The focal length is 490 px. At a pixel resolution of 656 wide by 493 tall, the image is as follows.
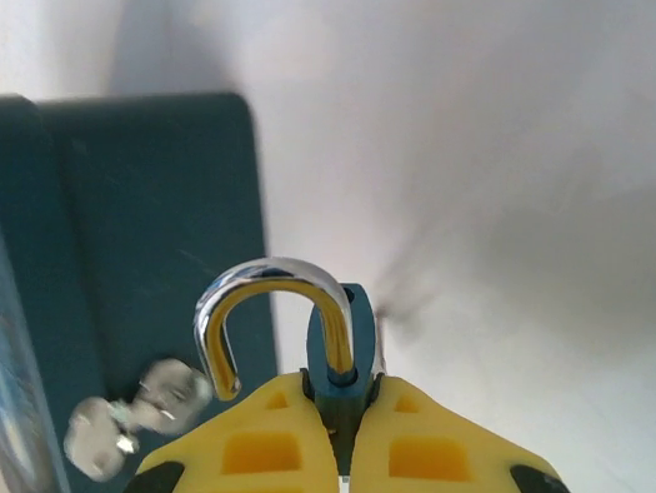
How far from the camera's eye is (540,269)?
10.0 centimetres

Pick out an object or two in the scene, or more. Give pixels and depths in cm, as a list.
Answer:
- painted box (131, 220): 12.4 cm

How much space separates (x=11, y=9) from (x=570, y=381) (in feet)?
1.121

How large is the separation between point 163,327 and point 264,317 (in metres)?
0.041

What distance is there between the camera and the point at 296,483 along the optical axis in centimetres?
6.1

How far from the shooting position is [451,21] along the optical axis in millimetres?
99

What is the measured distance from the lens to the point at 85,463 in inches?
4.80

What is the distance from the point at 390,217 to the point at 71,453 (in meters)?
0.097

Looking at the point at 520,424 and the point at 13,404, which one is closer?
the point at 520,424

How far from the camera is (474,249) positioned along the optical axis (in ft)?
0.361

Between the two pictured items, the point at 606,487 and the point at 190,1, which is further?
the point at 190,1

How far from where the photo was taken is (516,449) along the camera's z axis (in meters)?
0.068

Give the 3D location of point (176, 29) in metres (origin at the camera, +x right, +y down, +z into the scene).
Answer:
(-0.053, -0.076, 0.170)

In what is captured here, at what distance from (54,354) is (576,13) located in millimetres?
129

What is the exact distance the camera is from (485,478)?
62 mm

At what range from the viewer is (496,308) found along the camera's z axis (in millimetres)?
110

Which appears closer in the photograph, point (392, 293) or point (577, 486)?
point (577, 486)

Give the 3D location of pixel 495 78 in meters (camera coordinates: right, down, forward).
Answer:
(0.033, -0.034, 0.096)
